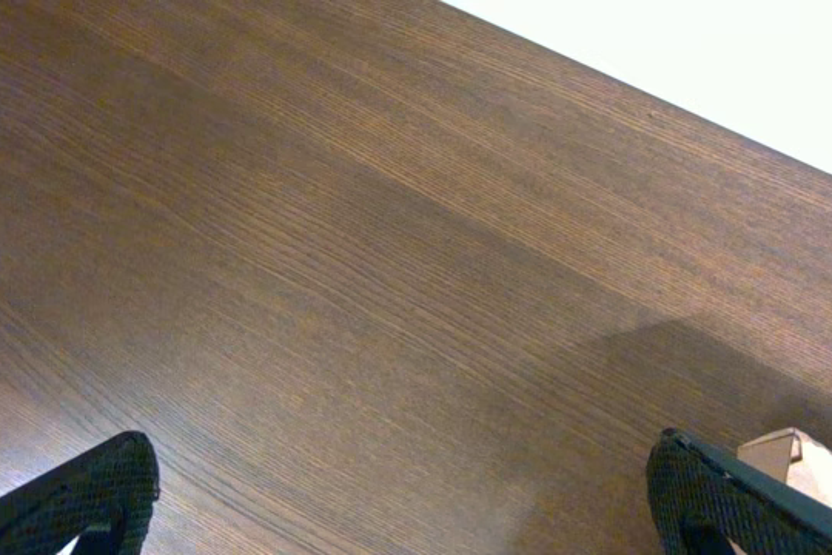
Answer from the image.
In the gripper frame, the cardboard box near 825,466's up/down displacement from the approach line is 14.8 cm down.
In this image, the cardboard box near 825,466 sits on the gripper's right.
